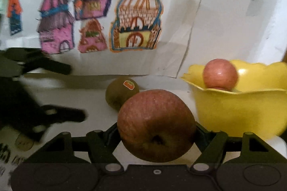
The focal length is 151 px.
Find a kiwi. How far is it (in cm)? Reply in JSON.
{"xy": [121, 93], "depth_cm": 23.0}
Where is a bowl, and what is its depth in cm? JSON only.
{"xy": [246, 110], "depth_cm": 14.1}
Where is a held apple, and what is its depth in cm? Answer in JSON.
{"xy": [157, 126], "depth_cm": 9.8}
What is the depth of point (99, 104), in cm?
25.2
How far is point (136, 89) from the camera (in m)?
0.251
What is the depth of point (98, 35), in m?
0.217
